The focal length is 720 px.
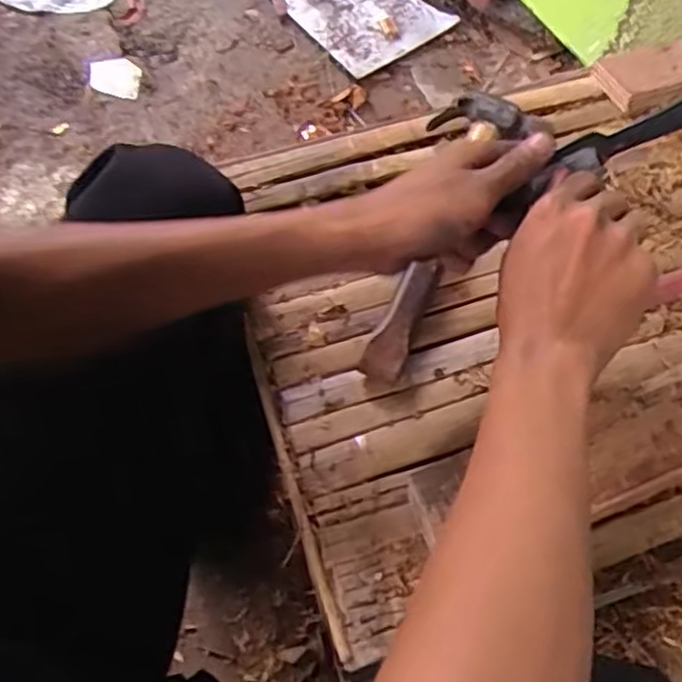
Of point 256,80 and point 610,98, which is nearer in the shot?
point 610,98

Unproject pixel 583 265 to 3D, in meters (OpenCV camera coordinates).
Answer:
(0.122, -0.038, 0.348)

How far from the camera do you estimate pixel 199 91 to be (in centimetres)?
114.5

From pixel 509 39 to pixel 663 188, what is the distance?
0.76 m

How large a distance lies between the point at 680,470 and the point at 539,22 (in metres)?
0.97

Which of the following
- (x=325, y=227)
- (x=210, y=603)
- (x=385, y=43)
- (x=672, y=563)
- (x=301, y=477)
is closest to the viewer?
(x=325, y=227)

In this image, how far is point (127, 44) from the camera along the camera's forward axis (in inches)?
48.53

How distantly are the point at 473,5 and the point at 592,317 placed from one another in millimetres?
1012

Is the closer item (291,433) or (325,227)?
(325,227)

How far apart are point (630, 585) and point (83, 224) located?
1.756 feet

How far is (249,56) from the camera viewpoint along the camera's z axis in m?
1.20

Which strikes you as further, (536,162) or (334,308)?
(334,308)

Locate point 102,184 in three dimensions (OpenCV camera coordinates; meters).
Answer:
(-0.150, -0.099, 0.462)

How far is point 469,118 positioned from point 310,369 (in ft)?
0.79

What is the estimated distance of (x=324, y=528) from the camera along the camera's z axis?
447 mm

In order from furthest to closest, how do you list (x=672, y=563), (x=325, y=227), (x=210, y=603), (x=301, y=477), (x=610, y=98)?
1. (x=210, y=603)
2. (x=672, y=563)
3. (x=610, y=98)
4. (x=301, y=477)
5. (x=325, y=227)

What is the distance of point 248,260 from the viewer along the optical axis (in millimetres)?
389

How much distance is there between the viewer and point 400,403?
484 millimetres

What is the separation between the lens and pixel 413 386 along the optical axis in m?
0.49

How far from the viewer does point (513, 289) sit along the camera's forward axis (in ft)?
1.22

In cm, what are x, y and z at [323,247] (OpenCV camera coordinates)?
(-0.9, -5.0, 38.5)

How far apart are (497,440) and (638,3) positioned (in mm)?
919

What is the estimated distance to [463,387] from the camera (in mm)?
484
